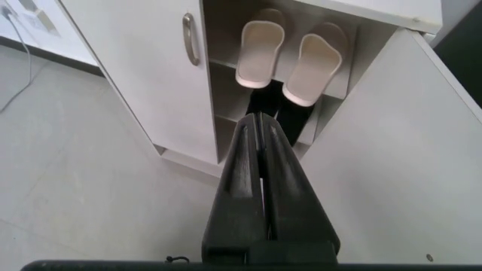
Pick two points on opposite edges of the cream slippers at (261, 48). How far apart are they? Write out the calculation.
Physical size ≈ 8.5 cm
Edges: (241, 45), (278, 51)
Size in pixels = √((278 - 241)² + (51 - 45)²) = 37 px
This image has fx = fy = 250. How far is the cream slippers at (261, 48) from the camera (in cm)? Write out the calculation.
Depth = focal length × physical size / size in pixels = 250 × 8.5 / 37 = 57.4 cm
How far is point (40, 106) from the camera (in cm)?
123.4
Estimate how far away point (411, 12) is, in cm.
29.4
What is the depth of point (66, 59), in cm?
127.9
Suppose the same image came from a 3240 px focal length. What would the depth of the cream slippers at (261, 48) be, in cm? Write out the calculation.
Depth = focal length × physical size / size in pixels = 3240 × 8.5 / 37 = 744.3 cm
